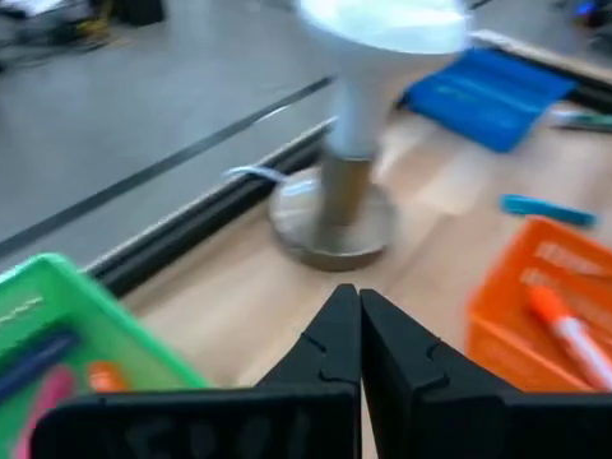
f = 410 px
Is the spot at (524, 379) further back in the scene than the spot at (301, 54)? True or false?
Answer: false
Kindly provide the distance between the spot at (531, 385) and the spot at (288, 94). (Unit: metres) Just the number.
Answer: 2.176
What's the depth to the spot at (149, 374)? (Unit: metres) Just the number.
Answer: 0.203
Please tell me the depth of the spot at (316, 320) as seen from the camera. (Unit: metres) Just the number.
Answer: 0.083
quick q: the spot at (531, 385) under 0.4 m from the cam? True or false?
Answer: true
From this vantage point, how far off is the spot at (611, 427)? (Unit: metres) Just the number.
Answer: 0.035
